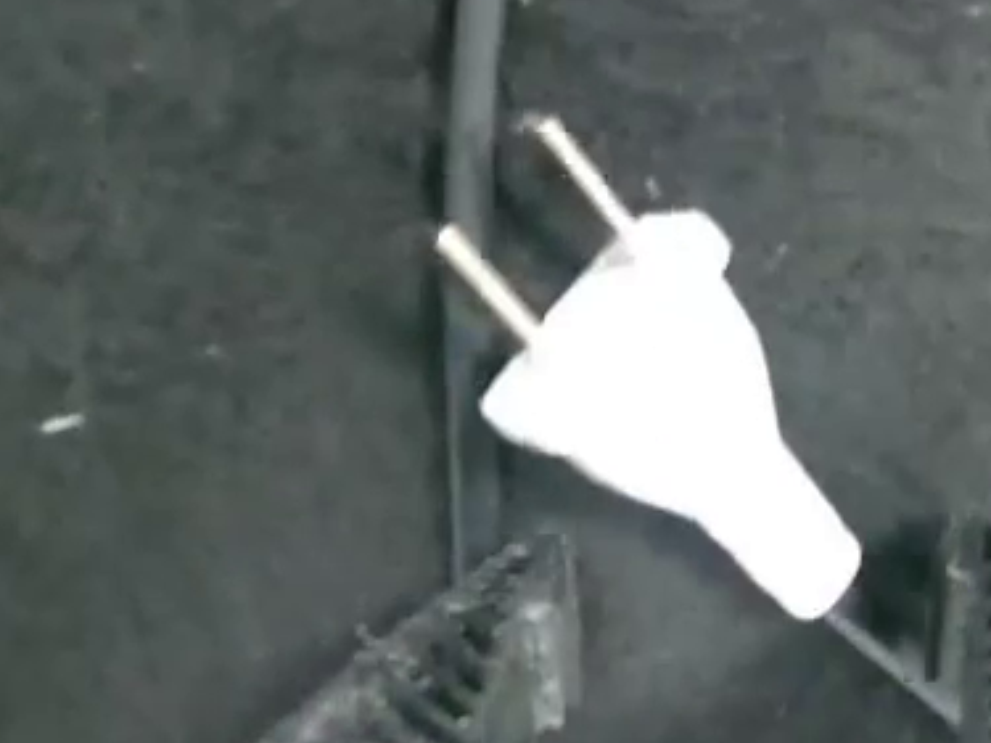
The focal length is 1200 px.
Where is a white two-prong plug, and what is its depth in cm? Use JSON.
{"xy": [635, 382], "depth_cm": 10.9}
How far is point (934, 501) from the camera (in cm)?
12.5
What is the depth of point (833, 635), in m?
0.13
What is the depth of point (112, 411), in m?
0.11
